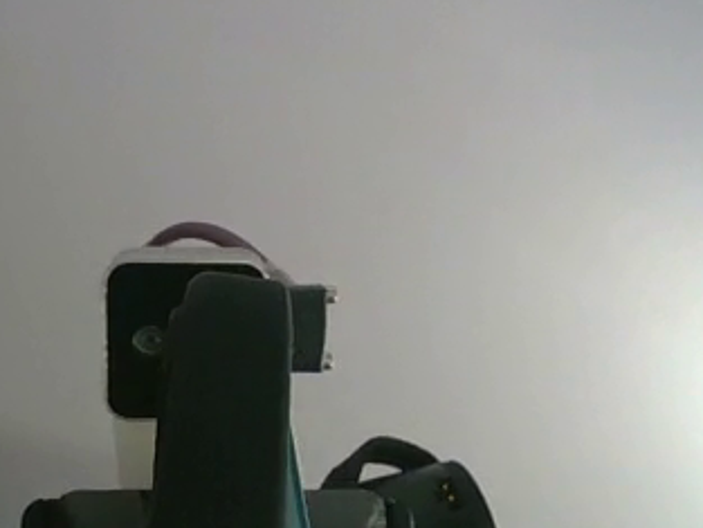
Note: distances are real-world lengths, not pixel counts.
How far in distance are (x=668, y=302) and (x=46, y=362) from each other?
55.6cm

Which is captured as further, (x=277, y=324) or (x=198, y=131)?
(x=198, y=131)

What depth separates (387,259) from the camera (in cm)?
80.0

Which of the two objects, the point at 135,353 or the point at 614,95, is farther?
the point at 614,95

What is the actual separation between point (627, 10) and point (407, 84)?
207 millimetres

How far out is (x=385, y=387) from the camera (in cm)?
79.3

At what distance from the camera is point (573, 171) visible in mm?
815

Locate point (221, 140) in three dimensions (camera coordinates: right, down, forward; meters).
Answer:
(-0.120, -0.112, 0.796)

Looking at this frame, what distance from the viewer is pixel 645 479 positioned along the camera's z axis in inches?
31.65

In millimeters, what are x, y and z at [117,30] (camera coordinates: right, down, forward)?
(-217, -217, 797)

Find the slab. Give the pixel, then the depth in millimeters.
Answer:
(216,448), 84 millimeters

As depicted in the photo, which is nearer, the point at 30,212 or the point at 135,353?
the point at 135,353

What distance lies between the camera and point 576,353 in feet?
2.643

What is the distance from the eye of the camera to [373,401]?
2.598ft

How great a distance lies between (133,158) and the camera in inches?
31.11

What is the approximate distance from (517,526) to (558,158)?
1.070ft

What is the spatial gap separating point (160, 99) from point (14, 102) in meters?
0.138

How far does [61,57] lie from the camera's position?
0.792 metres
